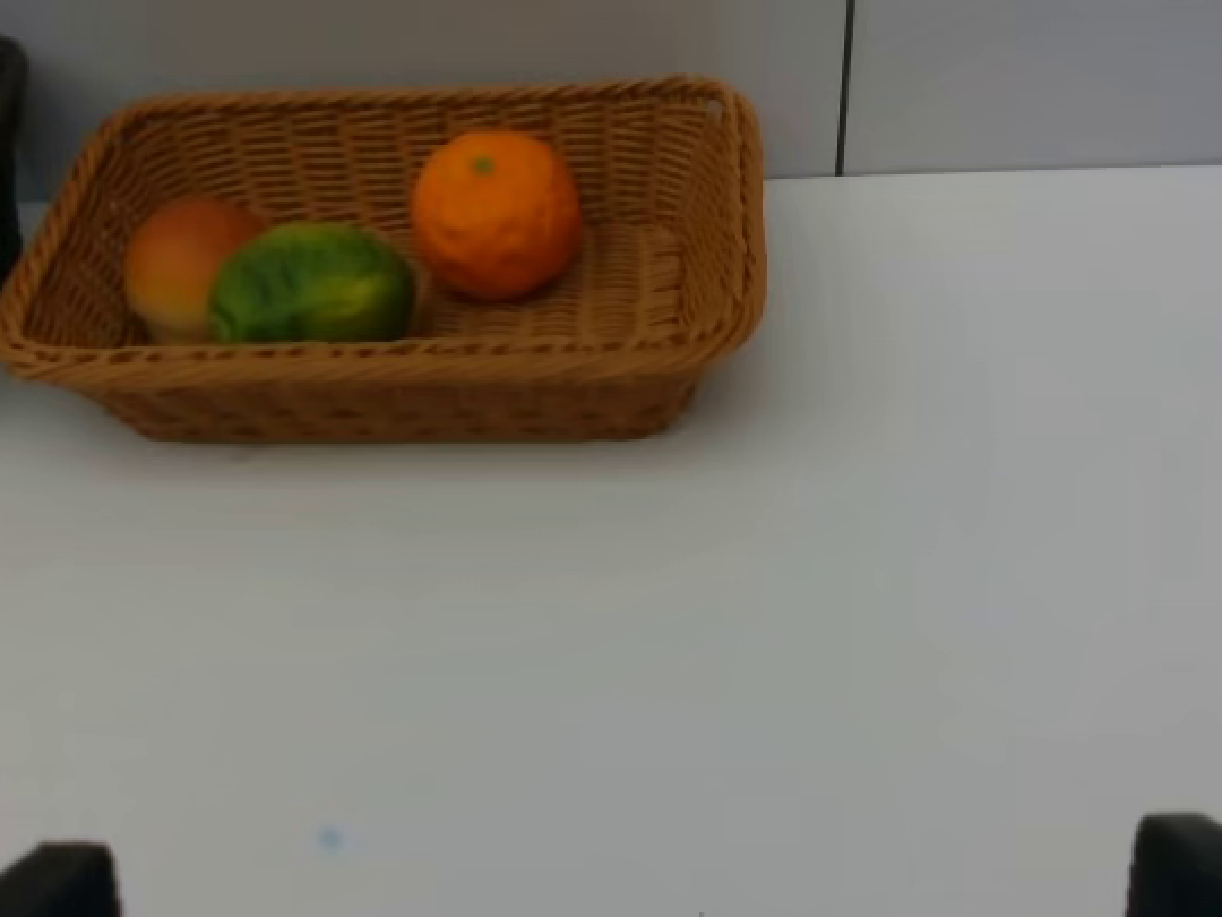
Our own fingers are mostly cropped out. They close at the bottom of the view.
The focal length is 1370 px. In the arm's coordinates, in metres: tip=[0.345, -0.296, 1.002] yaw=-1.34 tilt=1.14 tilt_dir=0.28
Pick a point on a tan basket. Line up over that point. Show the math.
Tan basket: pixel (605, 356)
Where the gripper would land: below the image
Error right in the image ≈ -0.003 m
Error up in the image ≈ 0.319 m
Image right, in the arm's axes = (cos(yaw), sin(yaw)) = (cos(-1.34), sin(-1.34)) = (0.229, -0.973)
Image up, in the arm's axes = (-sin(yaw), cos(yaw)) = (0.973, 0.229)
Move = error right * image right + error up * image up = -0.003 * (0.229, -0.973) + 0.319 * (0.973, 0.229) = (0.310, 0.076) m
Target = tip + move = (0.345, -0.296) + (0.310, 0.076) = (0.655, -0.220) m
Length of the move = sqrt(0.310^2 + 0.076^2) = 0.319 m
Already lined up (within 0.02 m)? 0.319 >= 0.02, so no
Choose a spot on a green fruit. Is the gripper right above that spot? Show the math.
Green fruit: pixel (313, 281)
Where the gripper would land: below the image
Error right in the image ≈ -0.113 m
Error up in the image ≈ 0.372 m
Image right, in the arm's axes = (cos(yaw), sin(yaw)) = (cos(-1.34), sin(-1.34)) = (0.229, -0.973)
Image up, in the arm's axes = (-sin(yaw), cos(yaw)) = (0.973, 0.229)
Move = error right * image right + error up * image up = -0.113 * (0.229, -0.973) + 0.372 * (0.973, 0.229) = (0.336, 0.195) m
Target = tip + move = (0.345, -0.296) + (0.336, 0.195) = (0.681, -0.101) m
Length of the move = sqrt(0.336^2 + 0.195^2) = 0.388 m
Lined up (within 0.02 m)? 0.388 >= 0.02, so no
